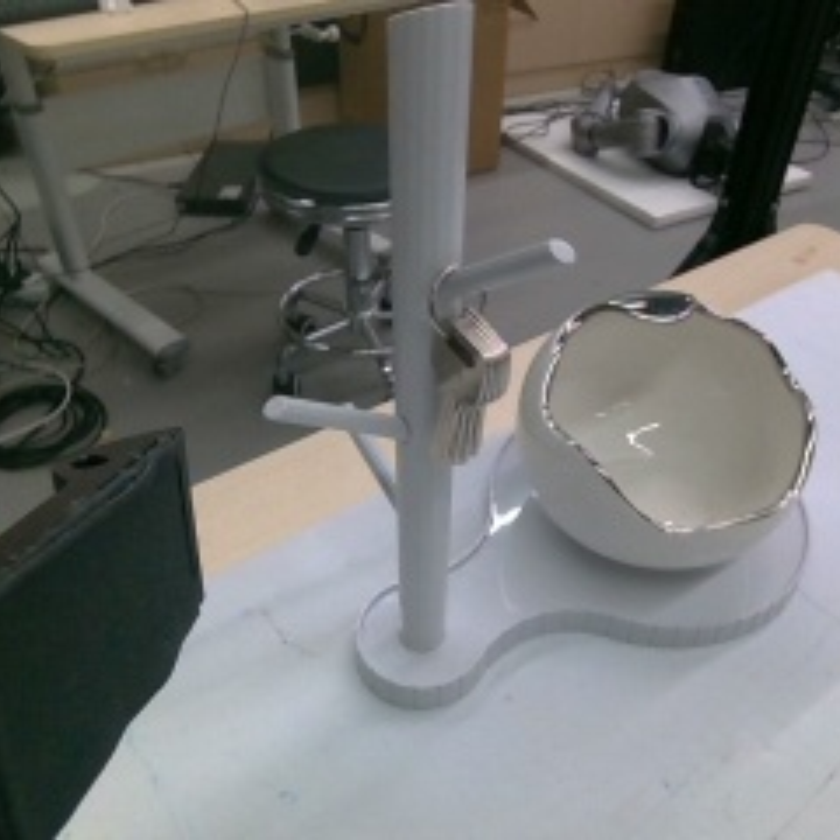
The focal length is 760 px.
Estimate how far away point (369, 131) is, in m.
1.356
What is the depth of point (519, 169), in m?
2.413
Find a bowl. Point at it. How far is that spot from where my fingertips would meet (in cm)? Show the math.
Where the fingertips would meet: pixel (548, 470), depth: about 11.4 cm
Bowl: pixel (666, 407), depth: about 40.2 cm
Ahead = object depth - fingertip depth = 40.2 - 11.4 = 28.8 cm
Right of the fingertips: about 8.7 cm
Down from the fingertips: about -1.4 cm
Distance = sqrt(ahead^2 + right^2 + down^2) = sqrt(28.8^2 + 8.7^2 + (-1.4)^2) = 30.1 cm
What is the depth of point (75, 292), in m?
1.642
